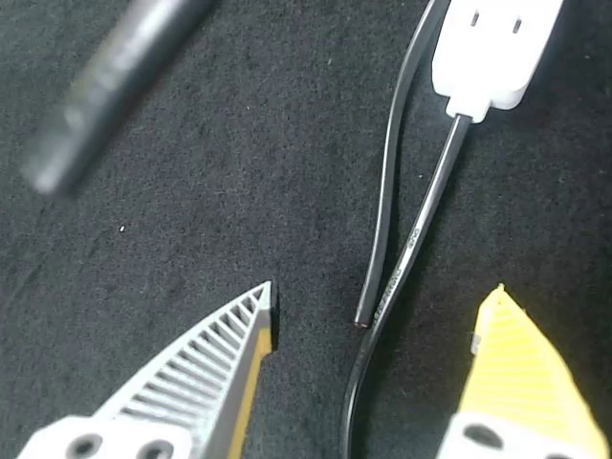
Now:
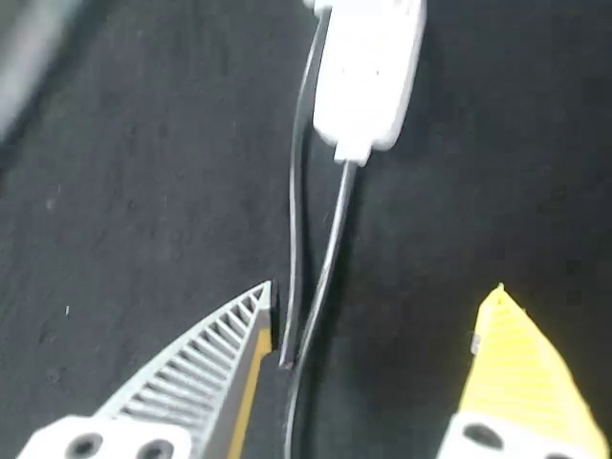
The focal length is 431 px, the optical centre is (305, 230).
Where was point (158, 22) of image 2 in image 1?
out of view
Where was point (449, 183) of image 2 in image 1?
[573, 157]
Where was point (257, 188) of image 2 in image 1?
[347, 135]
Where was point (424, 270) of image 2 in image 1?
[528, 249]
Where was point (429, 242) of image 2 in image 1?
[539, 220]
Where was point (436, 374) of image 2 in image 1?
hidden
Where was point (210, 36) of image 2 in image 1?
out of view
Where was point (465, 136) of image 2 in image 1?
[599, 108]
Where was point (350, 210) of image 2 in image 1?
[451, 173]
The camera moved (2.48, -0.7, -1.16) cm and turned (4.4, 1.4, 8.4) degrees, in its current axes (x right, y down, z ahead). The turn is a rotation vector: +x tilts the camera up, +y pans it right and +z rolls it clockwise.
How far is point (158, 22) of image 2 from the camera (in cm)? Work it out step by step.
Match in image 1: out of view, so can't triangulate
Depth by eye ≈ 19.2 cm
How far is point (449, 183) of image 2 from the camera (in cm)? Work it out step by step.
Match in image 1: (573, 157)
Lens distortion: small
Without the rotation = (573, 157) rotated by (-4.4, -1.4, -8.4) degrees = (545, 155)
Disparity in x = 545 − 449 = 96 px
Pixels from centre = 545 − 305 = 240 px
Depth = (focal length × move right − pixels from centre × move ahead) / disparity = (431 × 2.48 − 240 × (-1.16)) / 96 = (1068.88 − (-278.4)) / 96 = 1347.28 / 96 = 14.0 cm
